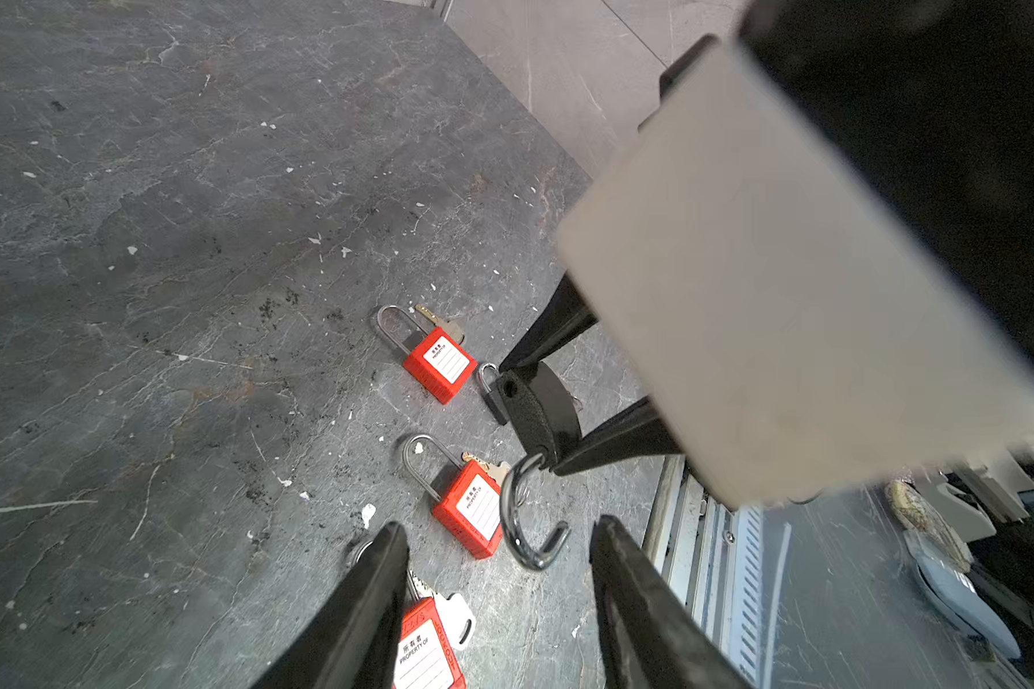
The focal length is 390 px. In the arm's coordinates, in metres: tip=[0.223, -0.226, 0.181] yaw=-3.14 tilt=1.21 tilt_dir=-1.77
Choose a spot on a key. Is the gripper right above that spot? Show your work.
Key: at (439, 321)
Going straight down, the gripper lands at: (350, 617)
Offset right in the image ≈ 0.028 m
Offset up in the image ≈ 0.202 m
Image right, in the arm's axes = (cos(yaw), sin(yaw)) = (cos(-3.14), sin(-3.14)) = (-1.000, -0.002)
Image up, in the arm's axes = (-sin(yaw), cos(yaw)) = (0.002, -1.000)
Move = offset right · image right + offset up · image up = 0.028 · (-1.000, -0.002) + 0.202 · (0.002, -1.000) = (-0.028, -0.202) m
New position = tip + move = (0.223, -0.226) + (-0.028, -0.202) = (0.195, -0.428) m
Length of the move = √((-0.028)² + (-0.202)²) = 0.204 m
Lined up (within 0.02 m)? 0.204 ≥ 0.02, so no
